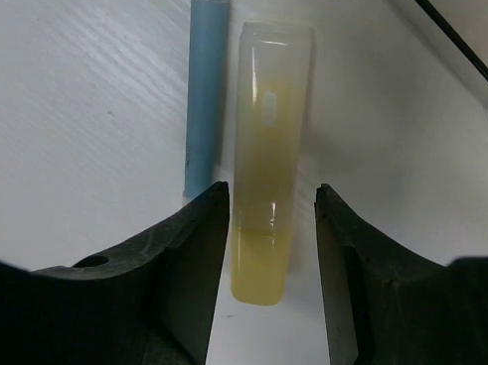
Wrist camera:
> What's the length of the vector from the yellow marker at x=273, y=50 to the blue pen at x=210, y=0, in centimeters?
Close to 2.6 cm.
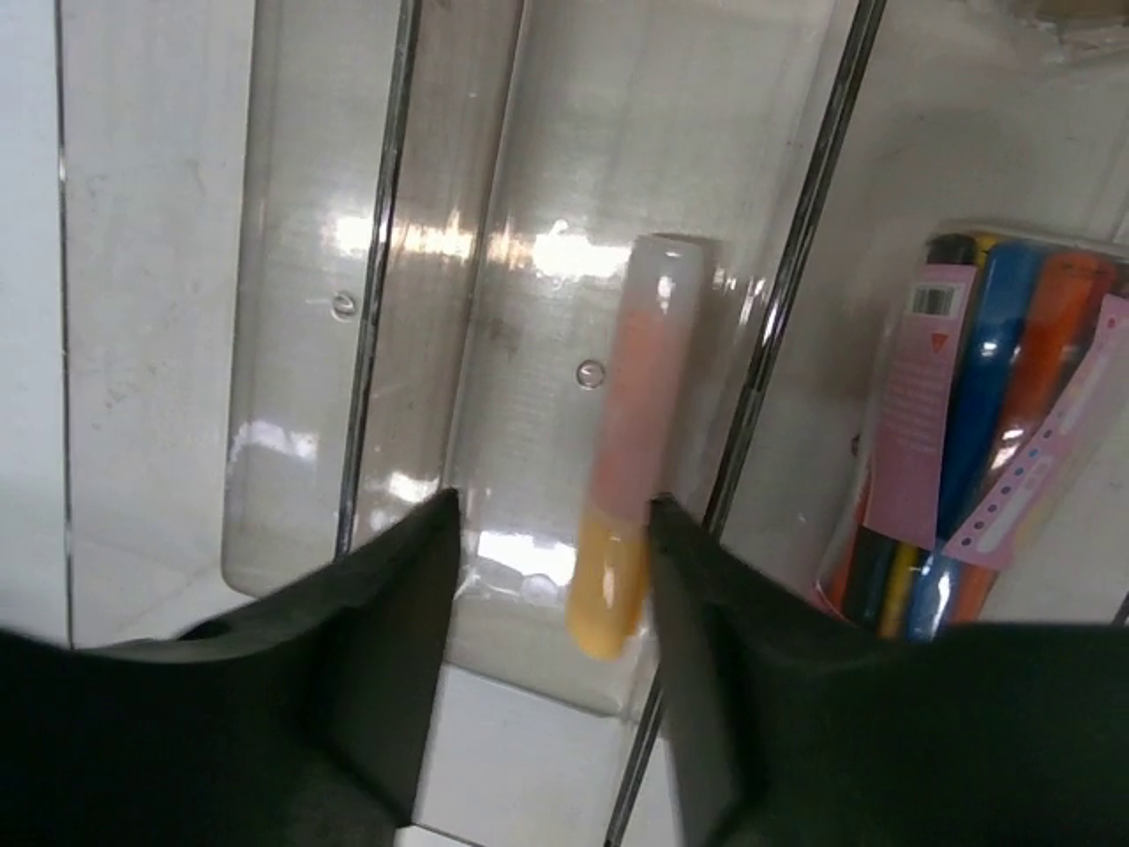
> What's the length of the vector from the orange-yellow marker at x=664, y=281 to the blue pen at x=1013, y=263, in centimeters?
Close to 7.0 cm.
